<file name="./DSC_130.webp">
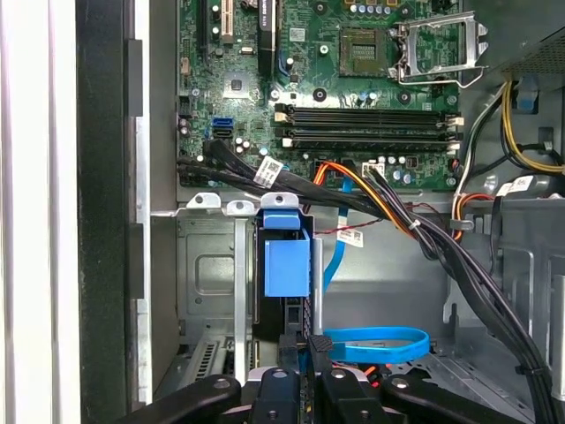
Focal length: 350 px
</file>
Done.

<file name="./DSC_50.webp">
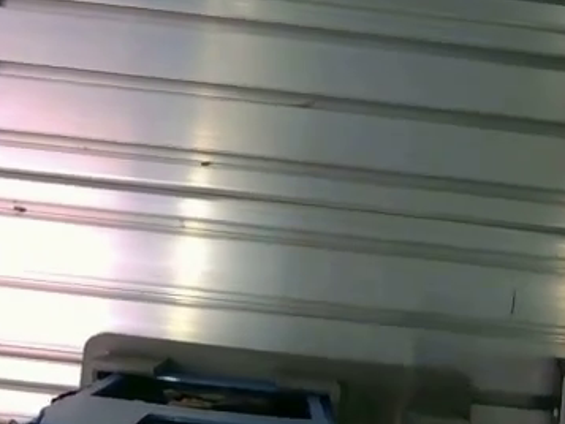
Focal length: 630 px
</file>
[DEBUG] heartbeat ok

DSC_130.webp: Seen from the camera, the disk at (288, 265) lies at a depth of 16.1 centimeters.
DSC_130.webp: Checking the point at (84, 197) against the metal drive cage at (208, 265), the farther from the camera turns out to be the metal drive cage at (208, 265).
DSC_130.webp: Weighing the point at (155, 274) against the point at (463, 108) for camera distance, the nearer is the point at (155, 274).
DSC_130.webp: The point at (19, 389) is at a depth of 30.9 centimeters.
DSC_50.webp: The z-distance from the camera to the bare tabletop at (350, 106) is 37.2 centimeters.
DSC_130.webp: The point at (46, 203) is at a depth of 30.8 centimeters.
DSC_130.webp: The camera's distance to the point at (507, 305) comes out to 21.5 centimeters.
